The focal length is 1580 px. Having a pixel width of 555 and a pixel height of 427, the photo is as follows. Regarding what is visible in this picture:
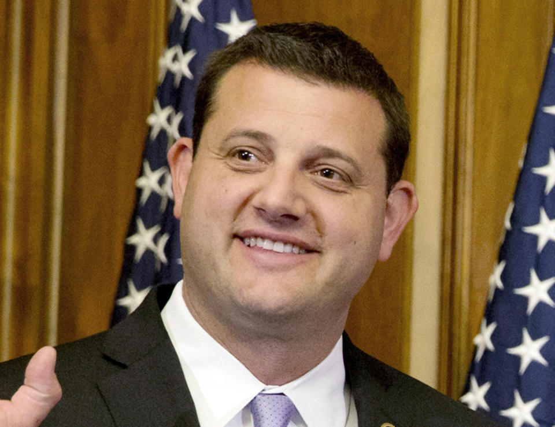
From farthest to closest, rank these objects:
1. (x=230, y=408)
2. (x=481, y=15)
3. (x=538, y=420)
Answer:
(x=481, y=15) → (x=538, y=420) → (x=230, y=408)

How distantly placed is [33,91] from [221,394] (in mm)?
1904

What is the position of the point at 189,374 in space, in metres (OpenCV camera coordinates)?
(-0.19, 0.35, 3.42)

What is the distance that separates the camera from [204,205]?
3.42 meters

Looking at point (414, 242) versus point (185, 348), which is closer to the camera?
point (185, 348)

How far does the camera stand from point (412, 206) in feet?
13.4

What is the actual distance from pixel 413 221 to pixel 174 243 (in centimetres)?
100

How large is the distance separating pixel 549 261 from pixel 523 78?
0.87m

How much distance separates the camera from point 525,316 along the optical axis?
15.2 feet

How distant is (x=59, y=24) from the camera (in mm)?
5117

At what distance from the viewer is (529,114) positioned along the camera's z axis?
5.23 metres

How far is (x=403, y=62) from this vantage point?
213 inches

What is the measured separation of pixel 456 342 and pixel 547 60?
97cm

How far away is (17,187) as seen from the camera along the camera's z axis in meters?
4.88

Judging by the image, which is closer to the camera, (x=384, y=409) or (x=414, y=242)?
(x=384, y=409)

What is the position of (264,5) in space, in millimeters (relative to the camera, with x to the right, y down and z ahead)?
(-45, -720, 5469)

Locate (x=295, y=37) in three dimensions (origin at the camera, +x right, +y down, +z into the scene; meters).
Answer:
(0.04, -0.41, 3.65)

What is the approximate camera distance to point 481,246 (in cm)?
523

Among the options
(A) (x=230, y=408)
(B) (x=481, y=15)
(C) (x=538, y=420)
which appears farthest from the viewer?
(B) (x=481, y=15)

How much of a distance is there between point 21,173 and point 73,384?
5.88 ft

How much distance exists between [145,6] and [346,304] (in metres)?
2.01

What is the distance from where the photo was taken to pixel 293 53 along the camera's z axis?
3553mm

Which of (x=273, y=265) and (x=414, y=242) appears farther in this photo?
(x=414, y=242)
